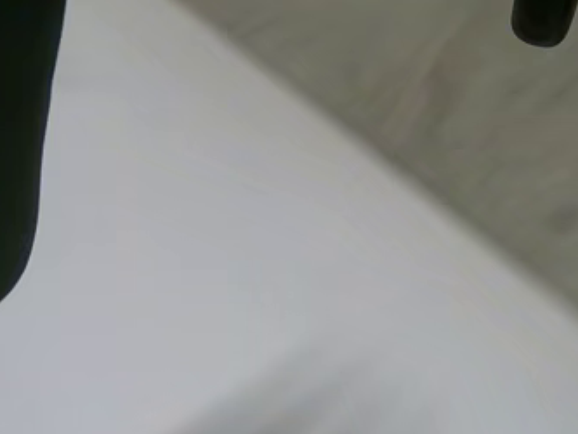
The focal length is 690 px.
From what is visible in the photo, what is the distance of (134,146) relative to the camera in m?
0.538

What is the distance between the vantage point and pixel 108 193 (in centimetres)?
47.3

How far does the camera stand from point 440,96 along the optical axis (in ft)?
2.334

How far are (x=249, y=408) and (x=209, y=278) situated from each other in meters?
0.102

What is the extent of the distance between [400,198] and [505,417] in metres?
0.287

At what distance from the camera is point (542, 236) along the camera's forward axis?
2.231ft

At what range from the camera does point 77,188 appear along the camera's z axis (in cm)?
46.2

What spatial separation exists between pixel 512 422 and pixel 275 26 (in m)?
0.527

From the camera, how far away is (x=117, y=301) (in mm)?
399

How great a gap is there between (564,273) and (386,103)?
0.261m

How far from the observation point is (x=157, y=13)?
0.815m

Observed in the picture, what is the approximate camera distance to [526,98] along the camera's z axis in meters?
0.662

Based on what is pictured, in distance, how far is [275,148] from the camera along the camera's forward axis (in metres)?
0.659

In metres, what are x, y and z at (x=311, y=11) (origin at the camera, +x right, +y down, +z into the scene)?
(0.026, -0.233, 0.777)

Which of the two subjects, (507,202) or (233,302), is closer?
(233,302)

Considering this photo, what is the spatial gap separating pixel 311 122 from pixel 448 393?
38.3cm

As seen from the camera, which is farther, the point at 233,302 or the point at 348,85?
the point at 348,85

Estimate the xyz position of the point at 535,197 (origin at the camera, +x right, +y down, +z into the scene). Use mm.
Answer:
(249, -20, 676)

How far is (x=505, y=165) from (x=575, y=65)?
0.118 metres

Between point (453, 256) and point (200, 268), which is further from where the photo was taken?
point (453, 256)

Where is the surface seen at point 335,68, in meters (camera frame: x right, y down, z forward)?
(0.054, -0.167, 0.774)
